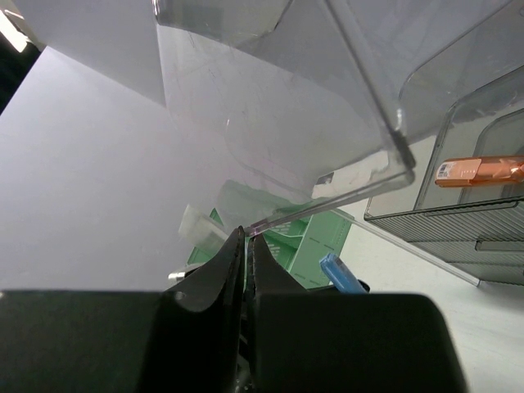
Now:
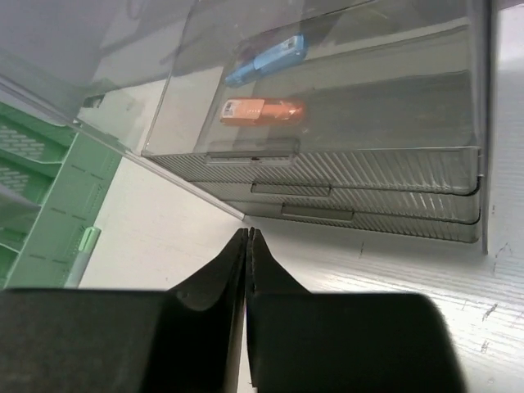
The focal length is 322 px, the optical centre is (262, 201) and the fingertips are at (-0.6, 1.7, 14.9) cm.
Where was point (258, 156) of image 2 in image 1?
[475, 205]
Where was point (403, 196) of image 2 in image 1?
out of view
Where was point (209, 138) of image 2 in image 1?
[426, 201]
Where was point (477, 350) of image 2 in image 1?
out of view
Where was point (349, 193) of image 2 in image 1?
out of view
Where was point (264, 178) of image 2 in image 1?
[490, 235]
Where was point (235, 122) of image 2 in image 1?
[450, 183]
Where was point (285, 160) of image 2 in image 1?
[506, 209]
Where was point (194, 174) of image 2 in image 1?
[414, 234]
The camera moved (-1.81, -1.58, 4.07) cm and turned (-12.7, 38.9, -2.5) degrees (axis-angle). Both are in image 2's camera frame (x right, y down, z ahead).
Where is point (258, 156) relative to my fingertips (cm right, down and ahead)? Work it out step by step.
Match in image 1: (475, 205)
Lens distortion: small, but the shift is too small to rely on once the turn is undone
Depth by eye ~ 20.6 cm
Right of the camera = (x - centre x) * depth / focal length = (258 - 262) * 20.6 / 322 = -0.3 cm
Down from the camera = (y - centre y) * depth / focal length = (156 - 201) * 20.6 / 322 = -2.9 cm
Offset = (right, down, depth) - fingertips = (-0.3, -2.9, 20.6) - (-0.6, 1.7, 14.9) = (0.3, -4.6, 5.7) cm
If I closed now, would that point be between the fingertips? no
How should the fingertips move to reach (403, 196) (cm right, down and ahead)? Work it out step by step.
Match in image 1: out of view, so can't triangulate
Depth by eye ~ 20.4 cm
Right of the camera = (x - centre x) * depth / focal length = (403 - 262) * 20.4 / 322 = 8.9 cm
Down from the camera = (y - centre y) * depth / focal length = (196 - 201) * 20.4 / 322 = -0.3 cm
Offset = (right, down, depth) - fingertips = (8.9, -0.3, 20.4) - (-0.6, 1.7, 14.9) = (9.5, -2.0, 5.5) cm
If I closed now, would that point be between the fingertips? no
